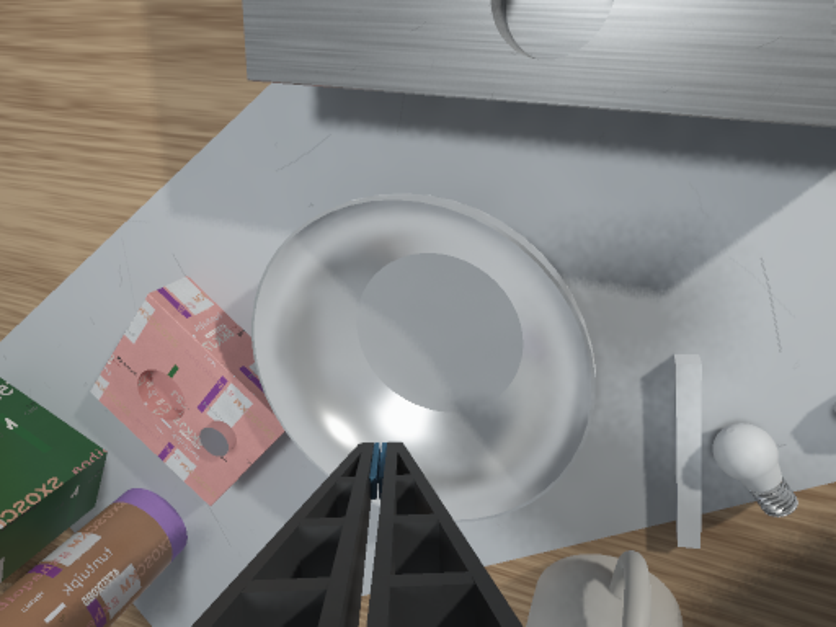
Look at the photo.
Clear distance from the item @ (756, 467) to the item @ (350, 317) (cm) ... 5.6
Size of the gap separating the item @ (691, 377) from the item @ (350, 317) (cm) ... 3.7
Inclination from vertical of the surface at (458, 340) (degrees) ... 90
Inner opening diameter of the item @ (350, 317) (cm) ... 14.5
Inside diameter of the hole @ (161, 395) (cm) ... 3.2
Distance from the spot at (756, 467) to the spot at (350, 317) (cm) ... 18.3
